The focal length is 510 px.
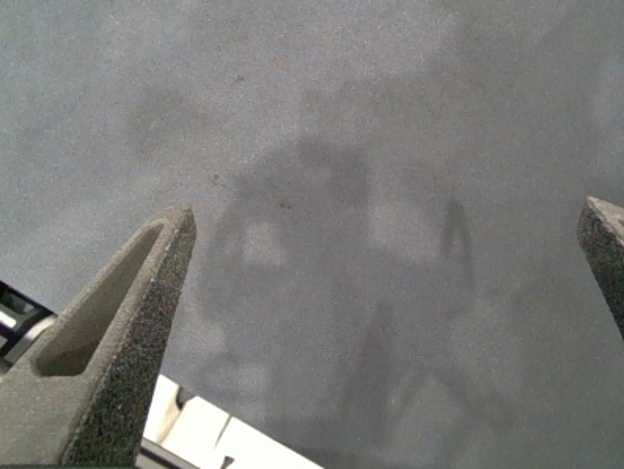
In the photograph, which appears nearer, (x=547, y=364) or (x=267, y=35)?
(x=267, y=35)

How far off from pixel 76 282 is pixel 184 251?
14.6cm

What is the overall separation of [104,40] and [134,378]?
184 millimetres

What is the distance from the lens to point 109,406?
0.262 feet

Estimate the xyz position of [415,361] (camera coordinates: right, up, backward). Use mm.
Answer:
(51, -62, -248)

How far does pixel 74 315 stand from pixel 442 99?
0.608 ft

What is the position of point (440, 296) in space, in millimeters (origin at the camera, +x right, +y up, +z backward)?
(62, -30, -243)

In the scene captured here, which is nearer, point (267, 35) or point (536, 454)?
point (267, 35)

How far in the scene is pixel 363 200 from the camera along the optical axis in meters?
0.236

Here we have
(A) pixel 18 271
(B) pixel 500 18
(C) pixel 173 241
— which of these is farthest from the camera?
(A) pixel 18 271

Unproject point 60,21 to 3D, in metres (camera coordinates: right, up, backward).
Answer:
(-0.107, 0.091, -0.226)

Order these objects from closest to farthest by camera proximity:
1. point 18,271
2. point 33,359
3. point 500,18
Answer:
point 33,359 → point 500,18 → point 18,271

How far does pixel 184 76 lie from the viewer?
0.749 ft

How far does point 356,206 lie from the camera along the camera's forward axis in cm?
23.6

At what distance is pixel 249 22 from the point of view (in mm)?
224

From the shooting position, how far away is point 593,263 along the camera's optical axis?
0.116m

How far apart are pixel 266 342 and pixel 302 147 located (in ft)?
0.310

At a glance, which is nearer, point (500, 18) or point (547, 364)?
point (500, 18)

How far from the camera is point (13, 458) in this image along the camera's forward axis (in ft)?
0.219

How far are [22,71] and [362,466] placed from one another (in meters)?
0.244

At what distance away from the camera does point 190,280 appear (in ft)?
0.802

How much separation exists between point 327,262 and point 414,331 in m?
0.055

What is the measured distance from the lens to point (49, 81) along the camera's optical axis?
23.0 cm
